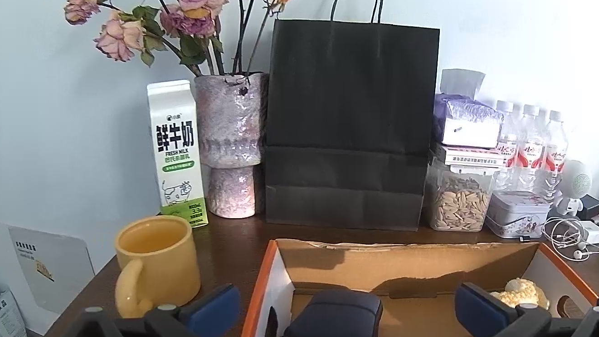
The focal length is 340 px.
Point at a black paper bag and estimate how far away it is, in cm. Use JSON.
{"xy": [350, 127], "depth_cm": 51.2}
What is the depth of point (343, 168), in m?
0.533
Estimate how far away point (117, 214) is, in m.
0.676
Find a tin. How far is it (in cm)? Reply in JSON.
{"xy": [518, 213], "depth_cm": 53.6}
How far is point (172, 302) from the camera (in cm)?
33.4
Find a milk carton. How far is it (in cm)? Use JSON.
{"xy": [178, 154], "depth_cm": 46.5}
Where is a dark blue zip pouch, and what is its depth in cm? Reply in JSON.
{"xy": [334, 324], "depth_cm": 26.1}
